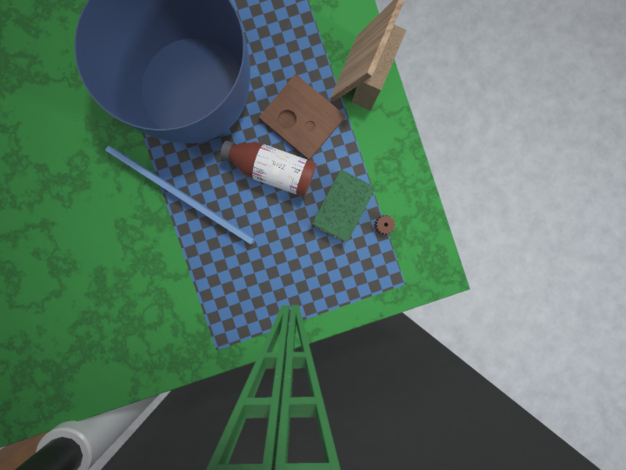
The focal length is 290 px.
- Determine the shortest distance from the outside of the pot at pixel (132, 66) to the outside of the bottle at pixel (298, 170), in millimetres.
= 14
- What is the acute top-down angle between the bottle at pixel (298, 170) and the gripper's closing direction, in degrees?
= 20
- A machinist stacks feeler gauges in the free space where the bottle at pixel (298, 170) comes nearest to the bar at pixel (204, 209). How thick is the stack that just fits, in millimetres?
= 79
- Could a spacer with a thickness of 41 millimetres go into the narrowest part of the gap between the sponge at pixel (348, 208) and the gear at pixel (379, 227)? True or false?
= false
